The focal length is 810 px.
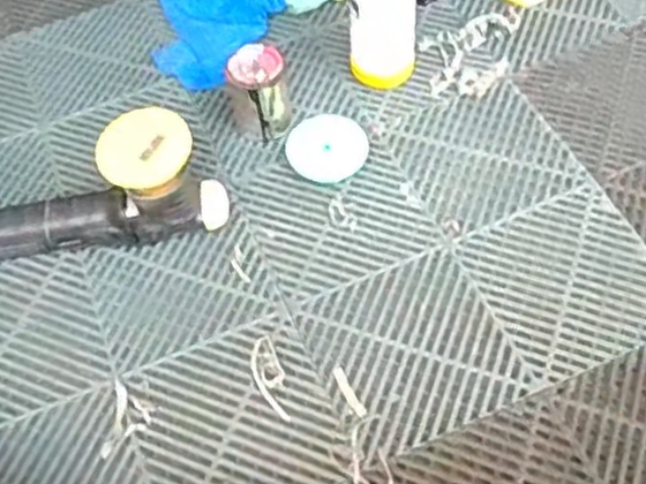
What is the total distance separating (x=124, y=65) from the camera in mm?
1117

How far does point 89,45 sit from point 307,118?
1.185 ft

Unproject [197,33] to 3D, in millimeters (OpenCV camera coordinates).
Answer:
(-175, -290, 1116)

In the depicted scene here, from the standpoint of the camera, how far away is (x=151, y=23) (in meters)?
1.143

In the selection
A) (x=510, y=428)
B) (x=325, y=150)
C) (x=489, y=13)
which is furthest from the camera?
(x=489, y=13)

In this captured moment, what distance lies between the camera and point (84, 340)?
2.925ft

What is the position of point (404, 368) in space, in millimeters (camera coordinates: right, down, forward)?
(84, 131, 853)

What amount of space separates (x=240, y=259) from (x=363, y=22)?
1.069ft

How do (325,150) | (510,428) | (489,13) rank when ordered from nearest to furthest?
(510,428)
(325,150)
(489,13)

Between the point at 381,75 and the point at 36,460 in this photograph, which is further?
the point at 381,75

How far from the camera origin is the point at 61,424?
84.3 centimetres

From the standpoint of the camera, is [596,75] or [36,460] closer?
[36,460]

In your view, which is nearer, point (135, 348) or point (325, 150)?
point (135, 348)

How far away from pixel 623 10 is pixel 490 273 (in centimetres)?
46.2

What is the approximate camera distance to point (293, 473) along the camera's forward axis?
2.639 feet

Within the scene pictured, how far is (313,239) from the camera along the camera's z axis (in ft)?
3.106

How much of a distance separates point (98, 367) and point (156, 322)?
0.078 meters

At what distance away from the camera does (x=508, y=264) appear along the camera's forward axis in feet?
3.000

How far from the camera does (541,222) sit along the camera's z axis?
0.940 meters

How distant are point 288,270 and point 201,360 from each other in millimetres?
142

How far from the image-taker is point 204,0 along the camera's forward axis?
1.134 meters

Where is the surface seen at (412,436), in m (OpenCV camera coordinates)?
(0.088, 0.192, 0.819)

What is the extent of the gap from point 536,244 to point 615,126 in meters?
0.204
